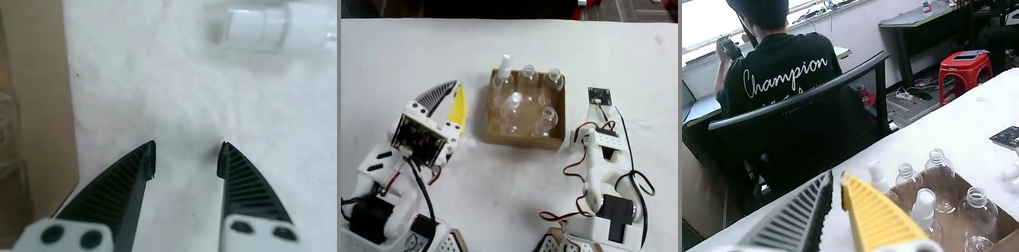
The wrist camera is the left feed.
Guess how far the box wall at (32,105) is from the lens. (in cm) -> 7.6
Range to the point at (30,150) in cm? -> 7.5
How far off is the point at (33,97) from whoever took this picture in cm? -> 7.8
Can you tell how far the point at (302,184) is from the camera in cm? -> 12.9
